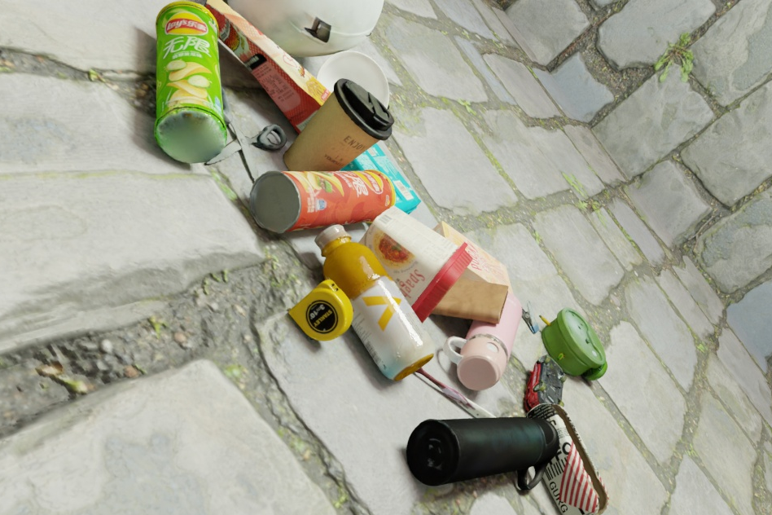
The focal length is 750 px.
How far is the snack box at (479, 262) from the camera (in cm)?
119.4
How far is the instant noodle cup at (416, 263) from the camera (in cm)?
93.9
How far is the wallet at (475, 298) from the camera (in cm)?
104.9
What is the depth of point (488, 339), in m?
1.00
